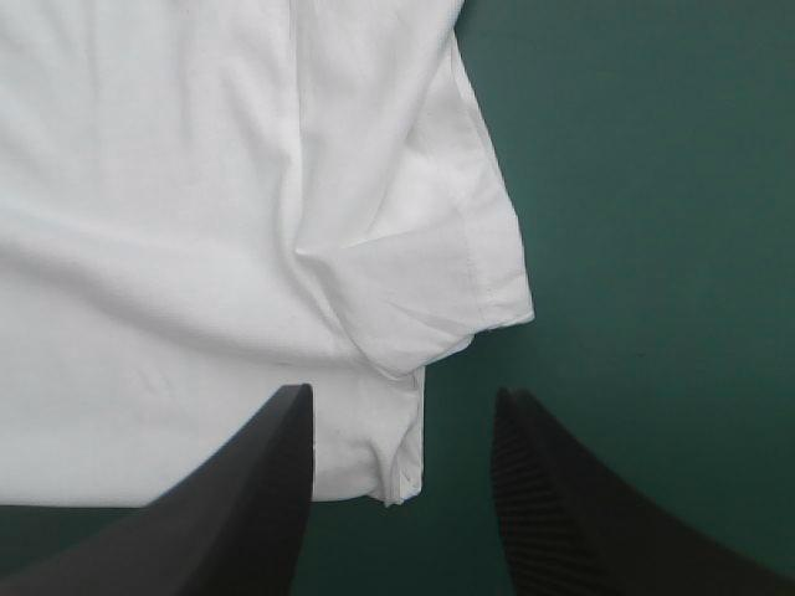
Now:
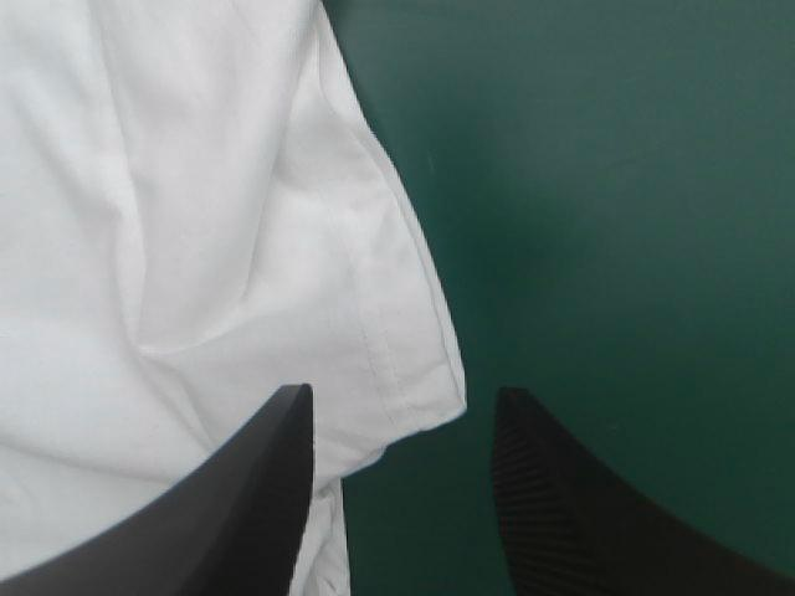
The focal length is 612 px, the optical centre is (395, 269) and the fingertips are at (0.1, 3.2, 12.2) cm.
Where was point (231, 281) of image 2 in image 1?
[367, 208]
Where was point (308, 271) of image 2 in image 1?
[421, 209]
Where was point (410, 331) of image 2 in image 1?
[498, 247]
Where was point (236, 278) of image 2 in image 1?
[370, 208]
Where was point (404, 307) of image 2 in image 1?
[494, 231]
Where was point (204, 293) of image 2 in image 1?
[349, 213]
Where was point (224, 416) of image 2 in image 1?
[356, 300]
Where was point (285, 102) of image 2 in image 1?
[425, 84]
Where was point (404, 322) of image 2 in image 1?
[494, 241]
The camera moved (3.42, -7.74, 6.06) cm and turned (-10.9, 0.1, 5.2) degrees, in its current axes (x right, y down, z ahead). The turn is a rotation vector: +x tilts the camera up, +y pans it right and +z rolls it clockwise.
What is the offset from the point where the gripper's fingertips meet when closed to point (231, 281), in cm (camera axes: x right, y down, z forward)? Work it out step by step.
Match in image 1: (367, 208)
Lens distortion: small
Without the rotation = (367, 208) rotated by (10.9, -0.1, -5.2) degrees = (354, 90)
Shift in y = 90 - 281 = -191 px
Pixels from centre = 90 - 269 = -179 px
Depth = (focal length * move down - pixels from centre * move ahead) / shift = (612 * (-7.74) - (-179) * 6.06) / (-191) = (-4736.88 - (-1084.74)) / (-191) = -3652.14 / (-191) = 19.1 cm
Right of the camera = (x - centre x) * depth / focal length = (231 - 395) * 19.1 / 612 = -5.1 cm
Down from the camera = (y - centre y) * depth / focal length = (281 - 269) * 19.1 / 612 = 0.4 cm
From the fingertips = (right, down, depth) - fingertips = (-5.1, 0.4, 19.1) - (0.1, 3.2, 12.2) = (-5.2, -2.8, 6.9) cm
Would the fingertips close on that exact spot? no
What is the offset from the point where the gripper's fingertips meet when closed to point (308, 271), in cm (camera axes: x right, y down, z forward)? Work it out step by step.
Match in image 1: (421, 209)
Lens distortion: small
Without the rotation = (421, 209) rotated by (10.9, -0.1, -5.2) degrees = (410, 86)
Shift in y = 86 - 271 = -185 px
Pixels from centre = 86 - 269 = -183 px
Depth = (focal length * move down - pixels from centre * move ahead) / shift = (612 * (-7.74) - (-183) * 6.06) / (-185) = (-4736.88 - (-1108.98)) / (-185) = -3627.9 / (-185) = 19.6 cm
Right of the camera = (x - centre x) * depth / focal length = (308 - 395) * 19.6 / 612 = -2.8 cm
Down from the camera = (y - centre y) * depth / focal length = (271 - 269) * 19.6 / 612 = 0.1 cm
From the fingertips = (right, down, depth) - fingertips = (-2.8, 0.1, 19.6) - (0.1, 3.2, 12.2) = (-2.9, -3.1, 7.4) cm
Would the fingertips close on that exact spot? no
